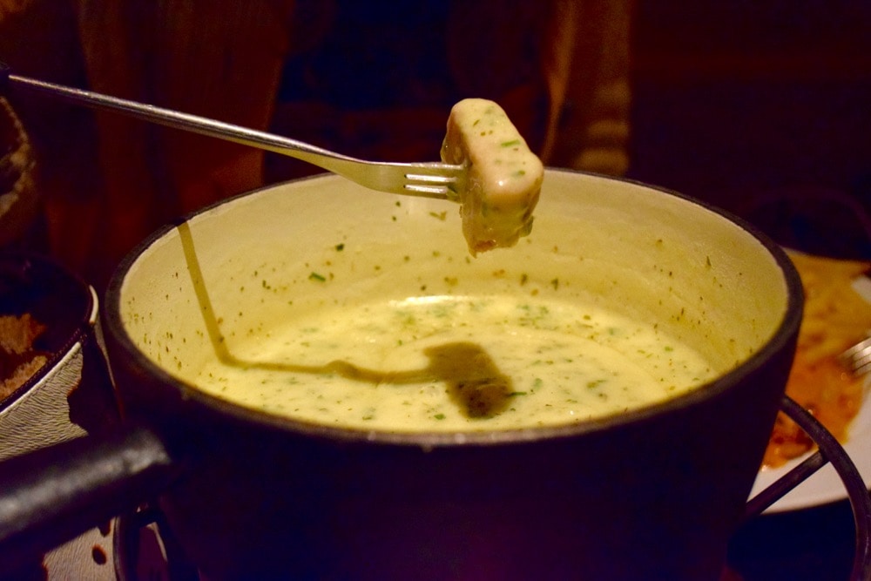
If you measured the pot rim with a tape, what would you get along its longest side?
A: 1623 millimetres
B: 808 millimetres
C: 402 millimetres
D: 200 millimetres
D
How far is the pot rim from where the picture was taken?
A: 77 millimetres
B: 154 millimetres
C: 612 millimetres
D: 307 millimetres
D
